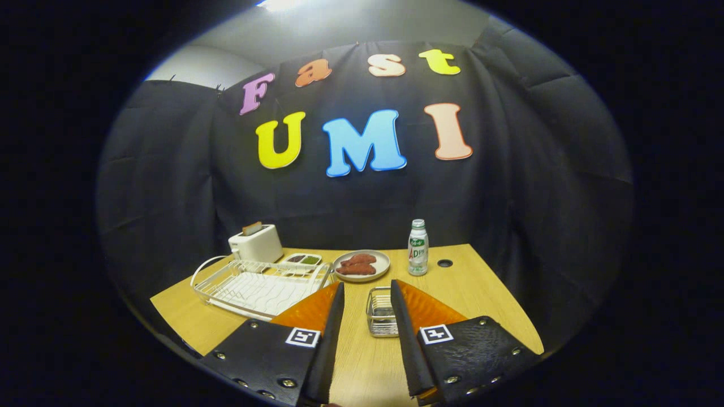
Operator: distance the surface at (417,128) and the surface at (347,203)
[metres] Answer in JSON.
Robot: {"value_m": 0.48}
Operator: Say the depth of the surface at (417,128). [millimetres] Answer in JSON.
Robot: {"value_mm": 691}
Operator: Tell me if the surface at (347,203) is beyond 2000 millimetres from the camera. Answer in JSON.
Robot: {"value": false}
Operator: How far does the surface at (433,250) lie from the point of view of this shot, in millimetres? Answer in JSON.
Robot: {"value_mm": 747}
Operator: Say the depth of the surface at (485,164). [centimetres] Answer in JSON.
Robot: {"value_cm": 66}
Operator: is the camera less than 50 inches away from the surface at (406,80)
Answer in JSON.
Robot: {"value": true}
